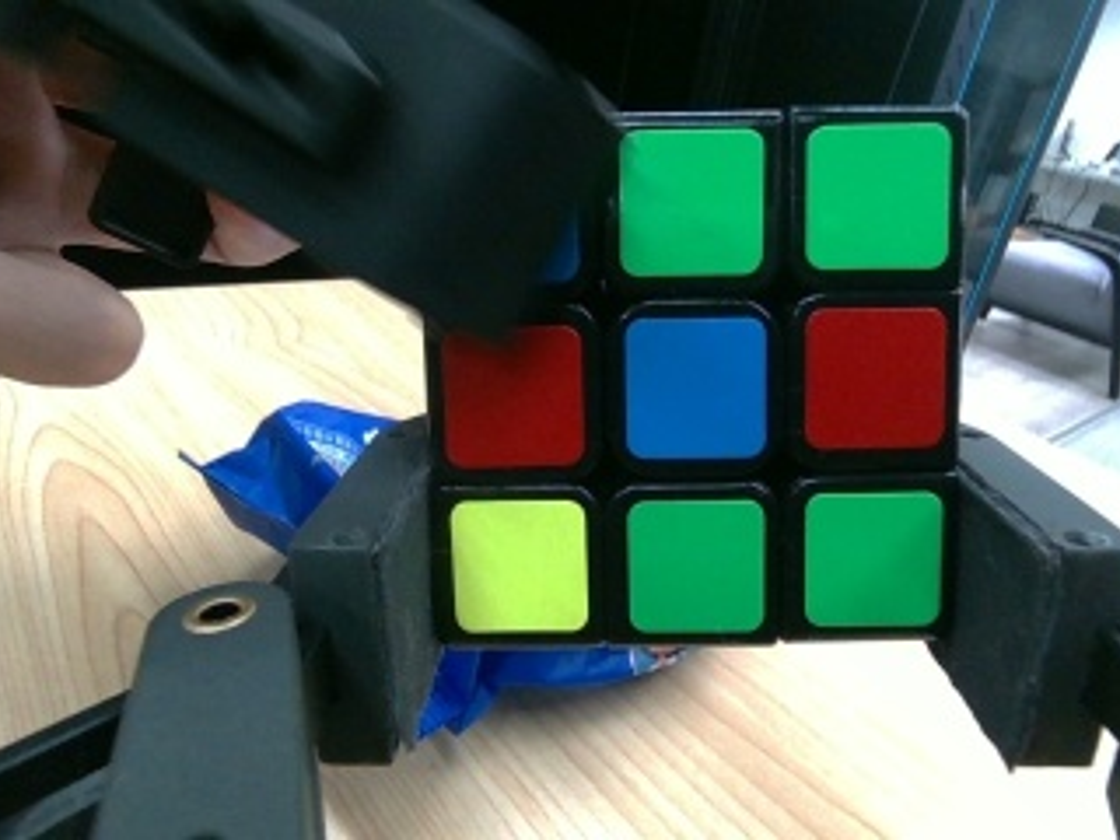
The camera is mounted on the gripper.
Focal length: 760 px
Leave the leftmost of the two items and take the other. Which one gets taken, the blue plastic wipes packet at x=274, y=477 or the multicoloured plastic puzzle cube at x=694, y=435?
the multicoloured plastic puzzle cube
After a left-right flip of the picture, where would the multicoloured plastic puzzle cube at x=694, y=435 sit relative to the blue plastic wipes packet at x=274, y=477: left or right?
left
